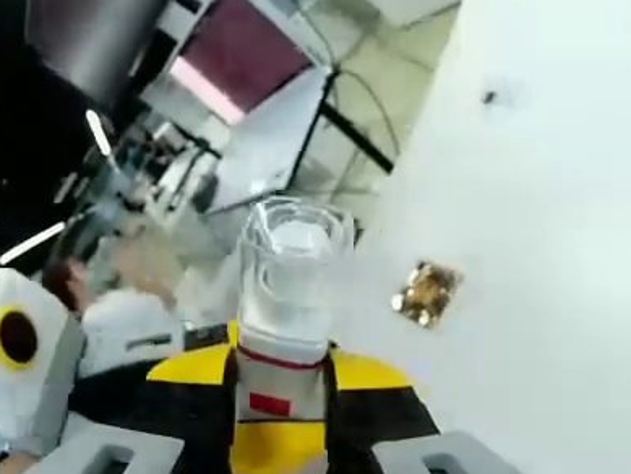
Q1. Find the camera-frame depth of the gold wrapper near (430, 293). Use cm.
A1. roughly 34.2 cm

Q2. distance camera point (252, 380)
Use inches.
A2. roughly 4.3 in

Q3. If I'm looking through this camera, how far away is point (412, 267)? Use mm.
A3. roughly 381 mm

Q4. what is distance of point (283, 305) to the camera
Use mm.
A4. roughly 102 mm

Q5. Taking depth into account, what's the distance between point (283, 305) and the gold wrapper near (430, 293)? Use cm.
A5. roughly 27.6 cm

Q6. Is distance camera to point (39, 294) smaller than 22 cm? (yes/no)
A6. yes

